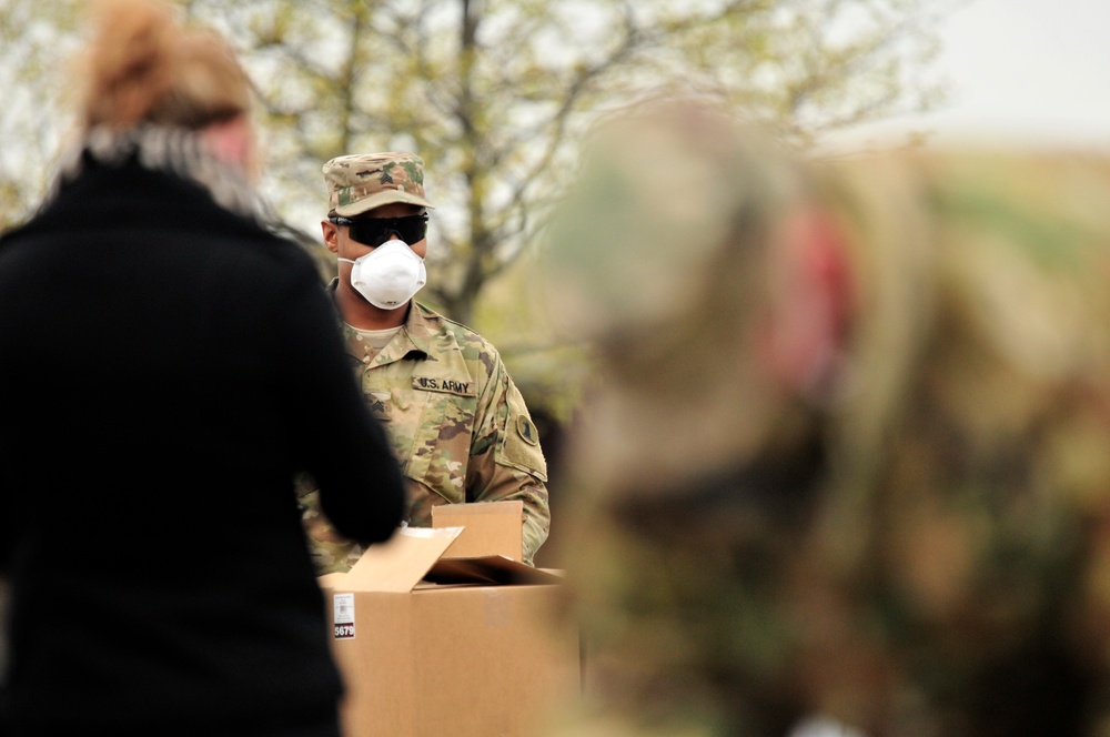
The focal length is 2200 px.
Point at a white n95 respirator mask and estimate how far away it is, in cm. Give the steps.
Position in the image: (389, 274)
Edge pixels: (351, 280), (424, 270)
Apparent size = √((424 - 351)² + (280 - 270)²) = 74 px
Actual size ≈ 13.3 cm
Depth = focal length × actual size / apparent size = 2200 × 13.3 / 74 = 395.4 cm
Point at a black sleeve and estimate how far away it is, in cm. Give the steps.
Position in the image: (339, 424)
Edge pixels: (299, 291), (374, 542)
Apparent size = √((374 - 299)² + (542 - 291)²) = 262 px
Actual size ≈ 30.1 cm
Depth = focal length × actual size / apparent size = 2200 × 30.1 / 262 = 252.7 cm
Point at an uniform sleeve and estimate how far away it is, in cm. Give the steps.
Position in the image: (508, 457)
Edge pixels: (497, 360), (531, 564)
Apparent size = √((531 - 497)² + (564 - 360)²) = 207 px
Actual size ≈ 37.5 cm
Depth = focal length × actual size / apparent size = 2200 × 37.5 / 207 = 398.6 cm
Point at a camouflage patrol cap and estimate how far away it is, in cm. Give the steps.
Position in the image: (373, 181)
Edge pixels: (328, 187), (423, 177)
Apparent size = √((423 - 328)² + (187 - 177)²) = 96 px
Actual size ≈ 17.3 cm
Depth = focal length × actual size / apparent size = 2200 × 17.3 / 96 = 396.5 cm
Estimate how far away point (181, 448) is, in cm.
245.9
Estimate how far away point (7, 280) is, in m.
2.499
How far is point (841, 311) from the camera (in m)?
1.981
